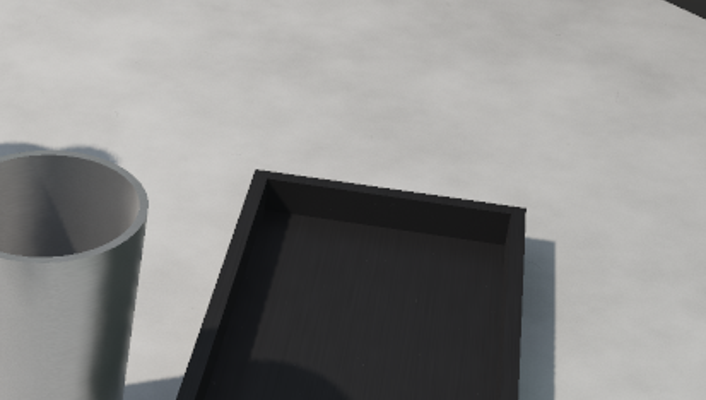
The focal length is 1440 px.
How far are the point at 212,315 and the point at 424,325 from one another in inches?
3.57

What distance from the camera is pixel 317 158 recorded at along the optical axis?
69.5cm

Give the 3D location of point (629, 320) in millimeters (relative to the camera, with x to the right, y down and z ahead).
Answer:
(116, 51, 609)

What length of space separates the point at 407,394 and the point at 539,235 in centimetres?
13.7

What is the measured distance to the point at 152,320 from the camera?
57.7 cm

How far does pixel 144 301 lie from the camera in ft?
1.926

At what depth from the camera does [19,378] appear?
1.521ft

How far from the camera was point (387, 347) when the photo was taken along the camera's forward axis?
572 mm

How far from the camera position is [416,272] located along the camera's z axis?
24.31 inches

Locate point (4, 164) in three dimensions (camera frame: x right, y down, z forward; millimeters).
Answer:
(-117, -12, 479)

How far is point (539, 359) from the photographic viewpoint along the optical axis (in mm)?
580

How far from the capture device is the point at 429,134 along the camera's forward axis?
2.376 feet
